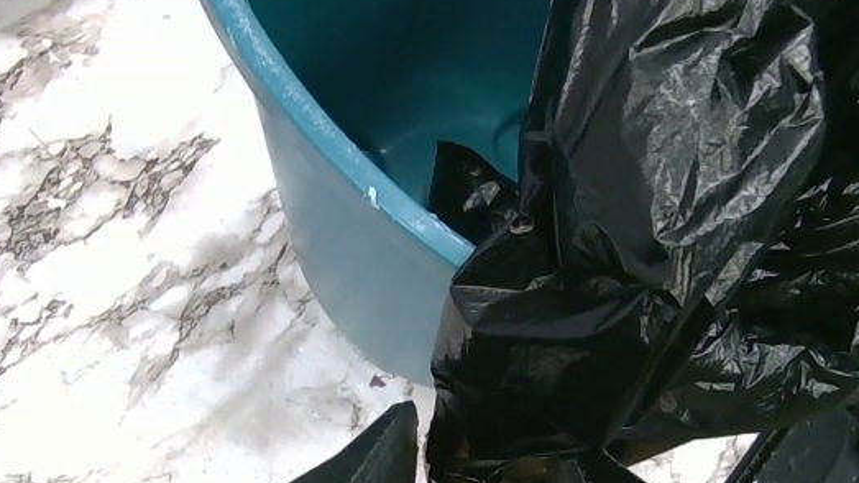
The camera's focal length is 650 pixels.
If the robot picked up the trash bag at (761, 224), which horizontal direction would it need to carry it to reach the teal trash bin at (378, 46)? Left
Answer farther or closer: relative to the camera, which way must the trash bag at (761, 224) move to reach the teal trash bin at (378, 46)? Farther
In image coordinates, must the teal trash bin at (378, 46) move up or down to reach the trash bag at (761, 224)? Down
